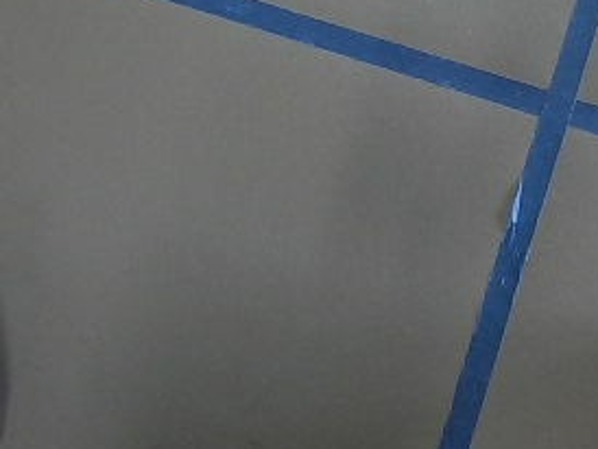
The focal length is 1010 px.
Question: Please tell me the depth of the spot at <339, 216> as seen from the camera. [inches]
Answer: approximately 14.0 in

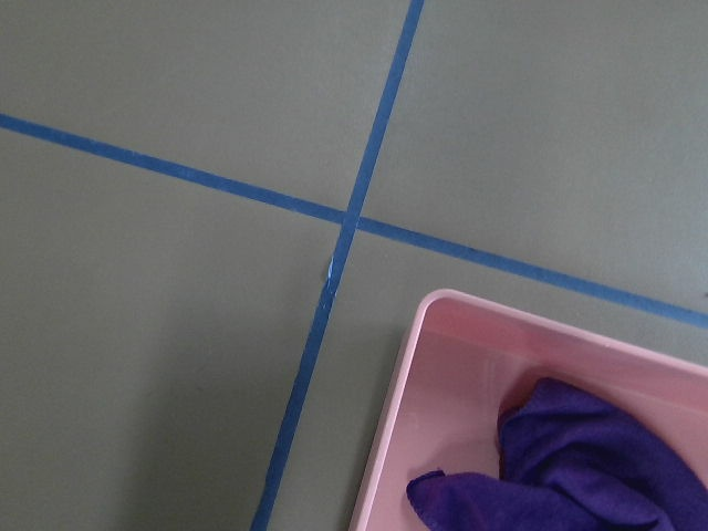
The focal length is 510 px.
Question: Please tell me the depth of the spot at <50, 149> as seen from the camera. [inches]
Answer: approximately 14.4 in

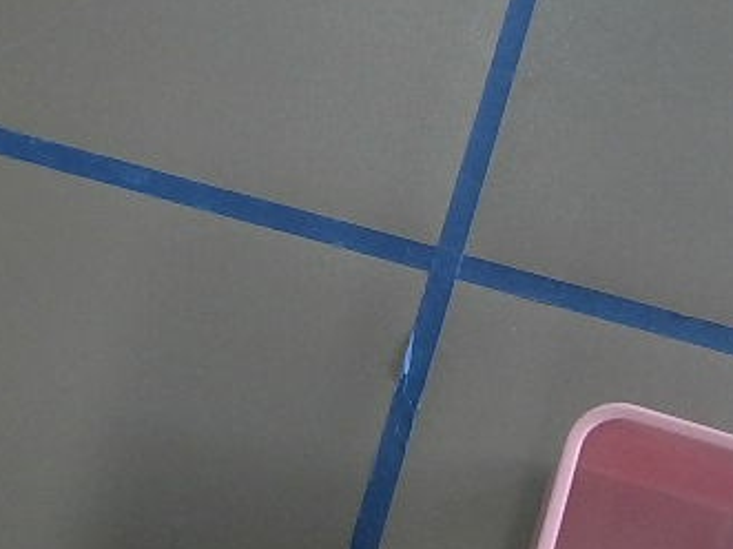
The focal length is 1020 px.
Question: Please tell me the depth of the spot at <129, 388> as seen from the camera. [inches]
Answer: approximately 15.0 in

